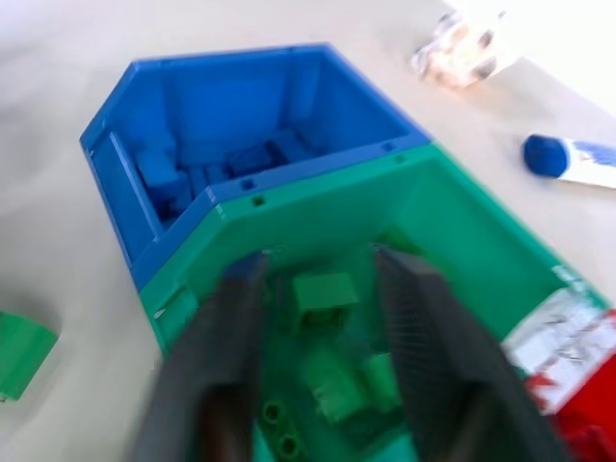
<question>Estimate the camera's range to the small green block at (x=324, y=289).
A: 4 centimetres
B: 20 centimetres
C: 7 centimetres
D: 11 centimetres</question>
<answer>B</answer>
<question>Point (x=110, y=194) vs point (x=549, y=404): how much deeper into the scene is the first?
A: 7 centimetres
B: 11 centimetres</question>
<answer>A</answer>
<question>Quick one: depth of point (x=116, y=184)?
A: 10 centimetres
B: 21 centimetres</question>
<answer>B</answer>
